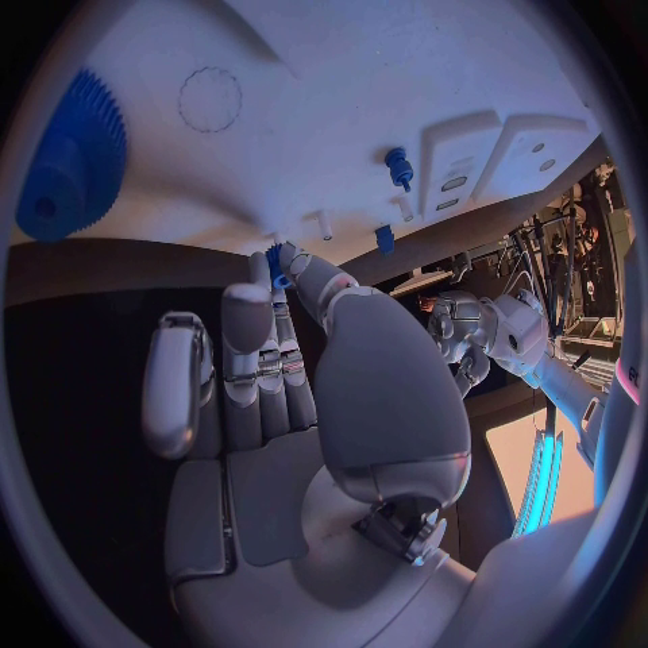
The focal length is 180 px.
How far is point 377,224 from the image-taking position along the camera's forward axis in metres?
0.189

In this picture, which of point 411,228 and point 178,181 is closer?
point 178,181

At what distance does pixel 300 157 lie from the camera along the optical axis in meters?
0.081

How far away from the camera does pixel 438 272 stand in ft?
4.376

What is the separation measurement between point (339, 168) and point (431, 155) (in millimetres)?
60

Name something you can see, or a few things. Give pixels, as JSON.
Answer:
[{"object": "blue gear", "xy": [74, 154]}]

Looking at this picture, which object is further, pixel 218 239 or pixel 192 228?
pixel 218 239

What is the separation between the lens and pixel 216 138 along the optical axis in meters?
0.053

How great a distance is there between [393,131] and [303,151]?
0.167 ft

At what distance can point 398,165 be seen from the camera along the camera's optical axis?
0.290ft

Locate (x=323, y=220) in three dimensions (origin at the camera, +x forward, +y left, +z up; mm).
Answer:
(138, -4, 67)

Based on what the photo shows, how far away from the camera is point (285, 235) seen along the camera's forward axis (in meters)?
0.158

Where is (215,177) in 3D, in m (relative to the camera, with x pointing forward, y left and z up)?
(0.072, 0.052, 0.060)

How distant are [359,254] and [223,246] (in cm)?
20.6

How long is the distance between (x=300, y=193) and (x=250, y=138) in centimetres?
5.2

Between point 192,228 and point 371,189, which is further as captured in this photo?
point 371,189

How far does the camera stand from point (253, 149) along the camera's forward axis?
0.067 metres

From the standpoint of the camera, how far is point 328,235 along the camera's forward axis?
138mm
